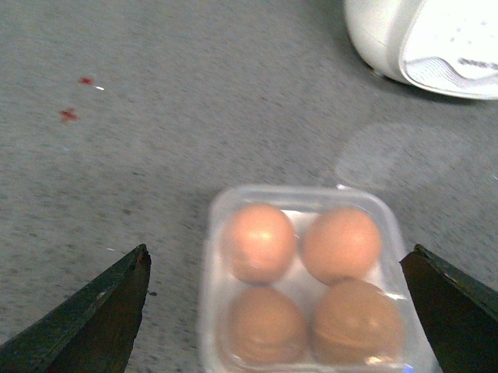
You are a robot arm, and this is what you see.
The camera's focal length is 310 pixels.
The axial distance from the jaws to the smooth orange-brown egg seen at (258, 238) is 3.8 centimetres.
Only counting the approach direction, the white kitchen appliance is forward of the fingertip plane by 22.1 centimetres.
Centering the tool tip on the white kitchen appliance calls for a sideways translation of 15.8 centimetres to the right.
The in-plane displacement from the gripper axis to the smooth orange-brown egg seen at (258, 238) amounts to 0.4 centimetres to the left and 2.3 centimetres down.
